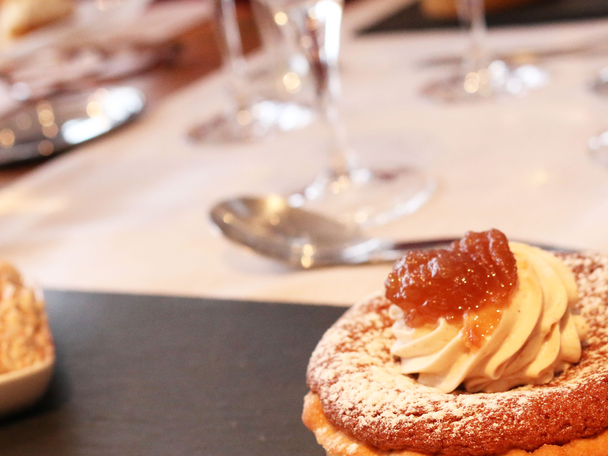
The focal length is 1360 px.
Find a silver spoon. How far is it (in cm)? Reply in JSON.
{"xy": [356, 246], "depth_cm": 41.2}
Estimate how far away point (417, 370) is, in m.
0.295
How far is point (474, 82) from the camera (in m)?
0.557
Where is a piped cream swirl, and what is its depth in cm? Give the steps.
Position in the image: (509, 343)
Opposite edges: (404, 373), (578, 300)
Apparent size = sqrt((578 - 404)^2 + (373 - 300)^2) = 189 px
True size ≈ 4.0 cm
Distance = focal length * true size / apparent size = 1360 * 4.0 / 189 = 28.8 cm
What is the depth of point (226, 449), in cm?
32.4
